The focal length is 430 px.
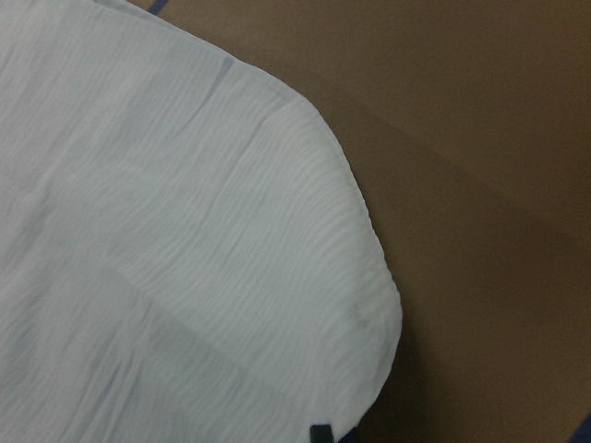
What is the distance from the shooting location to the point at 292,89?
0.283 m

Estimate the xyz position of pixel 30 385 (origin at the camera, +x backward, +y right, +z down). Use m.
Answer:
(-0.270, -0.169, 0.105)

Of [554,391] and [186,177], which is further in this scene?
[186,177]

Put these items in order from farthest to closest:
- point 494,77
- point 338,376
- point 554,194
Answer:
point 494,77
point 554,194
point 338,376

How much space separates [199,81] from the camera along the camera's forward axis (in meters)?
0.298

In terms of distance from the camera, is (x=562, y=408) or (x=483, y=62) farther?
(x=483, y=62)

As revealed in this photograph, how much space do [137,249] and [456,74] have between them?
0.760 feet

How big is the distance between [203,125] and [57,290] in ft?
0.479

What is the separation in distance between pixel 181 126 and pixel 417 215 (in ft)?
0.549

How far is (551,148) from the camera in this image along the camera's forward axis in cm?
24.5

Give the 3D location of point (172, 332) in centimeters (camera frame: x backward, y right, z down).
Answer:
(-25.8, -7.5, 6.8)

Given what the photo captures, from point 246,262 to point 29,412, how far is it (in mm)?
166

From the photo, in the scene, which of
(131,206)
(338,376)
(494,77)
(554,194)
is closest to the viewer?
(338,376)

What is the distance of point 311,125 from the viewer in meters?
0.275

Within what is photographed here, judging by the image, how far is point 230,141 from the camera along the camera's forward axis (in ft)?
0.930

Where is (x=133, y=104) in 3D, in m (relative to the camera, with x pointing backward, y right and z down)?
(-0.303, -0.116, -0.082)

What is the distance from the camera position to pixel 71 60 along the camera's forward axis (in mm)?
323

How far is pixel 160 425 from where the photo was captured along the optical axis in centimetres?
24.8

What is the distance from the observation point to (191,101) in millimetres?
295

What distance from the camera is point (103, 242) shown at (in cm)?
28.4

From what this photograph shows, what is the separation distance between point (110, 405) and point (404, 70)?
0.277m

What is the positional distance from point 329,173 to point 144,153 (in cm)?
12.9

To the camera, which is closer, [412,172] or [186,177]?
[412,172]
